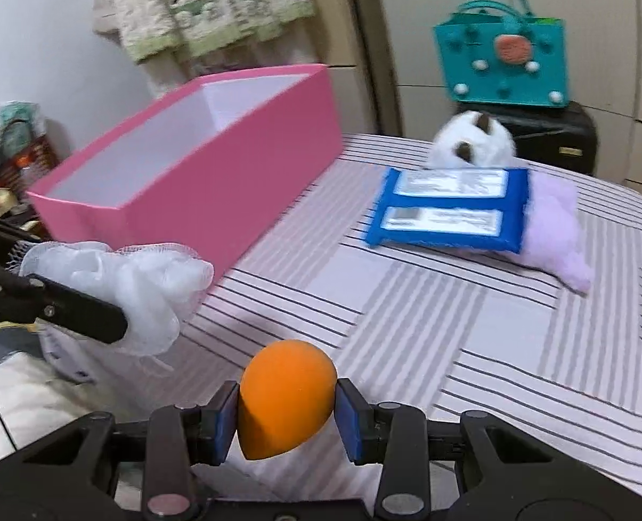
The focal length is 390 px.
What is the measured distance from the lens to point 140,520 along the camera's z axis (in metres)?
0.047

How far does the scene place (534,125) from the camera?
75.3cm

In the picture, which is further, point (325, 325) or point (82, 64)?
point (82, 64)

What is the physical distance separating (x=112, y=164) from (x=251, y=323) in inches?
10.91

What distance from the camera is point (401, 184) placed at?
0.326 meters

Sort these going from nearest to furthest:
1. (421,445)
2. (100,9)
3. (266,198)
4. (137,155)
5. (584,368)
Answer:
(421,445)
(584,368)
(266,198)
(137,155)
(100,9)

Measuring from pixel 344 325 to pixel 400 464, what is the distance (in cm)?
19.7

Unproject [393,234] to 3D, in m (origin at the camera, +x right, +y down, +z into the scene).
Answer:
(0.056, -0.020, 0.300)

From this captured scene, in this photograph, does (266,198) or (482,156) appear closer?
(482,156)

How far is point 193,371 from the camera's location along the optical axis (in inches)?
10.06

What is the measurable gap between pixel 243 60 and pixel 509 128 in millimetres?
934

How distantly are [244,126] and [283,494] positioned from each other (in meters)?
0.266

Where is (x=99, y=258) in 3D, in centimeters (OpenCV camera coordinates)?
(-9.8, -0.3, 15.9)

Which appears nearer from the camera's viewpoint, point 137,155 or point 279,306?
point 279,306

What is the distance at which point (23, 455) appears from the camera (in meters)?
0.056

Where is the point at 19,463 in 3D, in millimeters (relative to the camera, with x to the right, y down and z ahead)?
(-56, 37, 51)

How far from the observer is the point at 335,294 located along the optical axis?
288 mm

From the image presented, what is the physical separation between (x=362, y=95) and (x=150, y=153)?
0.996m

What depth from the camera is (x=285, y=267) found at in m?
0.321

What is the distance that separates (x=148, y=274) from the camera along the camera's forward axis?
17.0 centimetres

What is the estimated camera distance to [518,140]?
30.98 inches

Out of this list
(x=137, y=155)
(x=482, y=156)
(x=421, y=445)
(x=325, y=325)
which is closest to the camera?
(x=421, y=445)

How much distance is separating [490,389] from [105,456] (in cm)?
20.4
